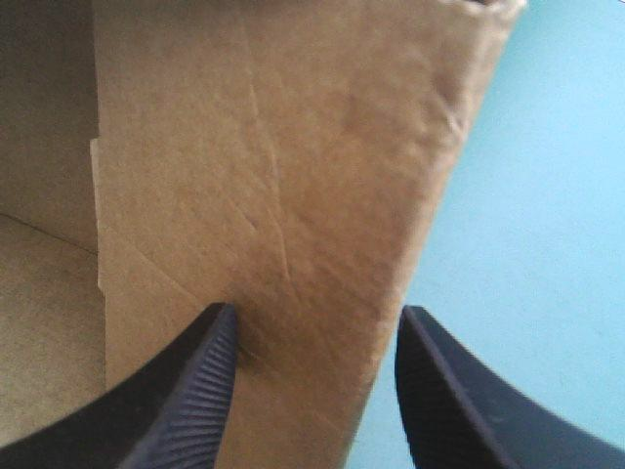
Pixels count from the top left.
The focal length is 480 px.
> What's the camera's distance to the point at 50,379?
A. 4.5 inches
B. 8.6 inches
B. 8.6 inches
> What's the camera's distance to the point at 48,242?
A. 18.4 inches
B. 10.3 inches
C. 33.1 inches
B. 10.3 inches
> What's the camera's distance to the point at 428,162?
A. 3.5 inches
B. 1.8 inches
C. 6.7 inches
A. 3.5 inches
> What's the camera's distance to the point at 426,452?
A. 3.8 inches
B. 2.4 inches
A. 3.8 inches
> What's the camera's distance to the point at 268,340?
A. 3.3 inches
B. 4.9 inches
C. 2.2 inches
B. 4.9 inches
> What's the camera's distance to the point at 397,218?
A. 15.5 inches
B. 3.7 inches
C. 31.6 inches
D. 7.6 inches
B. 3.7 inches
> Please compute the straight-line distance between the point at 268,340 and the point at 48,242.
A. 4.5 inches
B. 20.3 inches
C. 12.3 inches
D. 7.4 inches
D. 7.4 inches
